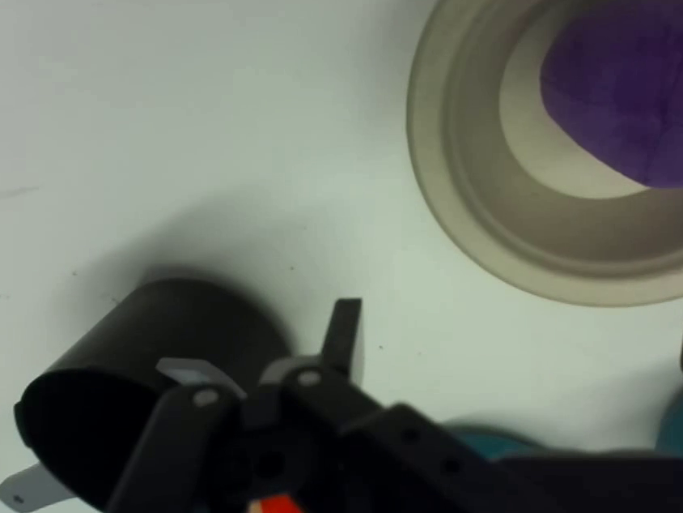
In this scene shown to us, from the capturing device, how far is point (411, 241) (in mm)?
297

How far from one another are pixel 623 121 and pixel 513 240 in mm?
73

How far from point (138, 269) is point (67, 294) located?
0.177 feet

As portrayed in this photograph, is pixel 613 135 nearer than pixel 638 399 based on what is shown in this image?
Yes

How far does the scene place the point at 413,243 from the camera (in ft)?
0.975

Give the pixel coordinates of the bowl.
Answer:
[604, 288]

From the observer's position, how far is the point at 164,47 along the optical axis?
27.3 cm

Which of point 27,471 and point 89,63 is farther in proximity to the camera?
point 27,471

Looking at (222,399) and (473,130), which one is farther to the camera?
(473,130)

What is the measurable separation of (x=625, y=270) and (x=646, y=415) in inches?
5.23

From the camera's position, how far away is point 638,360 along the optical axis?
30.4cm

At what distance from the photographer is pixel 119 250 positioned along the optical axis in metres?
0.342

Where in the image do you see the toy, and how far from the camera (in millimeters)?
(680, 81), 168 millimeters

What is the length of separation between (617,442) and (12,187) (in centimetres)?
36.7

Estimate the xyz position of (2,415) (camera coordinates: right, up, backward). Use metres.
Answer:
(-0.235, -0.111, -0.446)

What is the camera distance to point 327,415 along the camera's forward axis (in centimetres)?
10.5

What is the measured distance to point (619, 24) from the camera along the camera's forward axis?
180 millimetres

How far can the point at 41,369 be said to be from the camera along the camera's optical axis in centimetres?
41.1

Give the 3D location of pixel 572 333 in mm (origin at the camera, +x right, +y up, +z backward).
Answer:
(122, -41, -304)
